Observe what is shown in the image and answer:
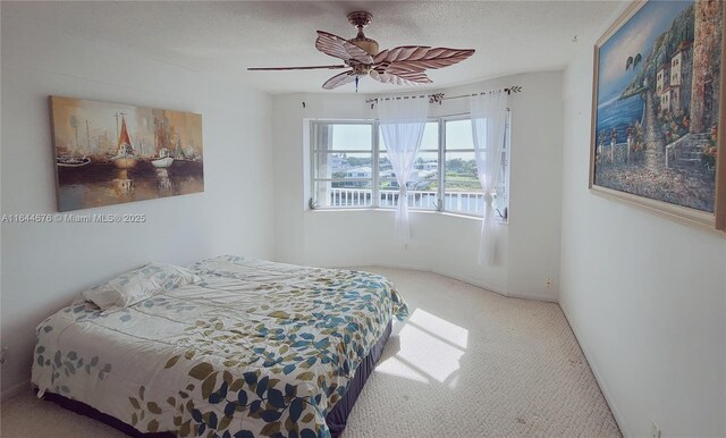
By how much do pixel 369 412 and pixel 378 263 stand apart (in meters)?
3.24

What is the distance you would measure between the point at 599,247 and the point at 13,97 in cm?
387

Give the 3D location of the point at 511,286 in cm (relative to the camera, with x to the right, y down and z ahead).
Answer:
(160, 73, 431)

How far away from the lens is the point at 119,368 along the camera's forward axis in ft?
7.18

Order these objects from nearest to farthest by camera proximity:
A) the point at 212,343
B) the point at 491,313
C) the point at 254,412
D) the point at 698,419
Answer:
the point at 698,419 → the point at 254,412 → the point at 212,343 → the point at 491,313

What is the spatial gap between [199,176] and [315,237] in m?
1.87

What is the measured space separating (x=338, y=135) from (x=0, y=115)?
363cm

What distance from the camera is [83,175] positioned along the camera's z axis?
2.86m

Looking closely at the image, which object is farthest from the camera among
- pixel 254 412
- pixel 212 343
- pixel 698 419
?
pixel 212 343

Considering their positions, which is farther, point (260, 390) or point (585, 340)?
point (585, 340)

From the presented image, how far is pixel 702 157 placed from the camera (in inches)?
53.2

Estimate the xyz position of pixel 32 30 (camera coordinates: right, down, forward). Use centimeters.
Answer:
(-211, -120, 255)

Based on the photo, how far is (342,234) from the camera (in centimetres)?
550

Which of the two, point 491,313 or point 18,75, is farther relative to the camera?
point 491,313

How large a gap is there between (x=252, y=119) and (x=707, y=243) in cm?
454

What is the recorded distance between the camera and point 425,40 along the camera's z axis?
2959mm

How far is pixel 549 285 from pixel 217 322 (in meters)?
3.28

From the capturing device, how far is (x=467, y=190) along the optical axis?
4938 millimetres

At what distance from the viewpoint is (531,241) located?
13.7 ft

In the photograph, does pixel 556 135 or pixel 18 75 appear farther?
pixel 556 135

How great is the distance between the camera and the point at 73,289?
2.88 meters

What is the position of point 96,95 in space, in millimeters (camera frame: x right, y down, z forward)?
(-1992, -922, 2992)

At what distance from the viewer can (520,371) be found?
282 centimetres
